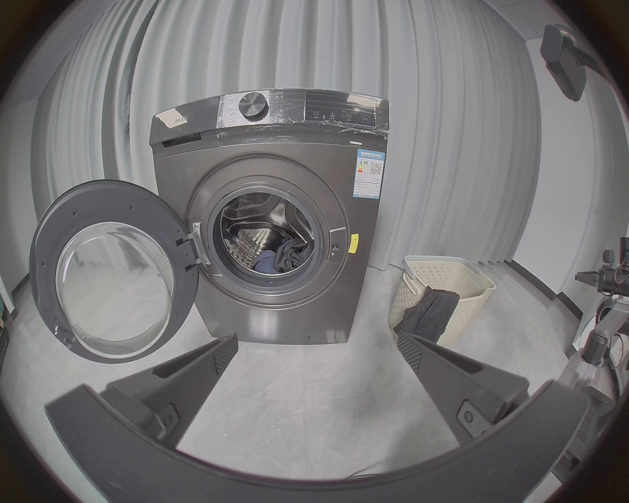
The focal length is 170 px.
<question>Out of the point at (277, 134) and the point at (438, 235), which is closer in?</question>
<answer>point at (277, 134)</answer>
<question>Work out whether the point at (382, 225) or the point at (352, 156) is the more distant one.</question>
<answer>point at (382, 225)</answer>
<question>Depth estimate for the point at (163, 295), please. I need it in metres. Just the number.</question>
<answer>0.295</answer>
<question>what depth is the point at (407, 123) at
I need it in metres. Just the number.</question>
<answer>0.752</answer>
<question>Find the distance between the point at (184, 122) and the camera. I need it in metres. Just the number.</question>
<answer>0.279</answer>
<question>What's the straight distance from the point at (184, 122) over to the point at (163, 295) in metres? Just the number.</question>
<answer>0.403</answer>
